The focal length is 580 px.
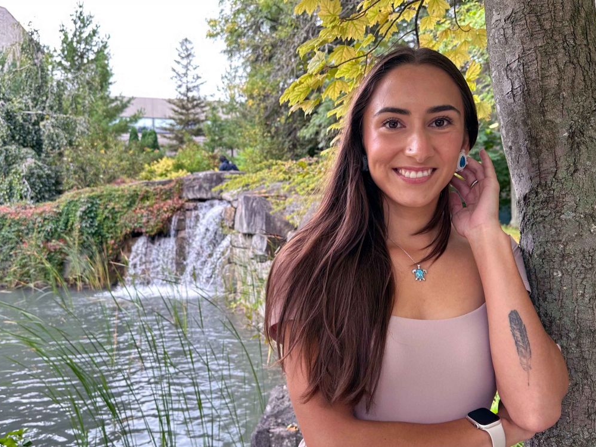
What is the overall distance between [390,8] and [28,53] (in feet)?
35.0

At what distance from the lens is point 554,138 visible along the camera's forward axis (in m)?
1.24

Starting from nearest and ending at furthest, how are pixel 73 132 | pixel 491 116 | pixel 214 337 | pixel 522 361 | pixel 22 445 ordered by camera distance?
pixel 522 361 → pixel 22 445 → pixel 214 337 → pixel 491 116 → pixel 73 132

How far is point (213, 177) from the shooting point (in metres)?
10.1

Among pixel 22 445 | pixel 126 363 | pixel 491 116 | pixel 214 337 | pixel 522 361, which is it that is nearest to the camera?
pixel 522 361

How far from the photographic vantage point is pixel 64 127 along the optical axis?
11480 mm

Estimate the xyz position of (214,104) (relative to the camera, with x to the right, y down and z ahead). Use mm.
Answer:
(-3629, -5212, 25105)

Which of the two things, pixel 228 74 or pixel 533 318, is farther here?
pixel 228 74

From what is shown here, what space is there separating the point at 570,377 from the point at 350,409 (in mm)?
480

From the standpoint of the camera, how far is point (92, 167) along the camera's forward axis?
39.9 feet

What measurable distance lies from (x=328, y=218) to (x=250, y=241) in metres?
5.96

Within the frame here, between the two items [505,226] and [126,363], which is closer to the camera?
[126,363]

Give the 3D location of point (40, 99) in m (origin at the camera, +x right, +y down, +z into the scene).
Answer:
(-5.05, -2.43, 11.20)

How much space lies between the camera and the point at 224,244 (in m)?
8.57

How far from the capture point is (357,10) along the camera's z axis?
2169 mm

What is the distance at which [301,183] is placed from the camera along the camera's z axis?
7108 mm

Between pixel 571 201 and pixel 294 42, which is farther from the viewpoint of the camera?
pixel 294 42

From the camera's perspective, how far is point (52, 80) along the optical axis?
37.4 ft

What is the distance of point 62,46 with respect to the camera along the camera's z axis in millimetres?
16680

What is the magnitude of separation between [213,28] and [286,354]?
11.3 m

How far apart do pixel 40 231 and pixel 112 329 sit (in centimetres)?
505

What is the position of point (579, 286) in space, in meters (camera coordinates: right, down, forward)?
(0.59, 0.13, 1.22)

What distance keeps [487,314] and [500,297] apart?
0.19 ft
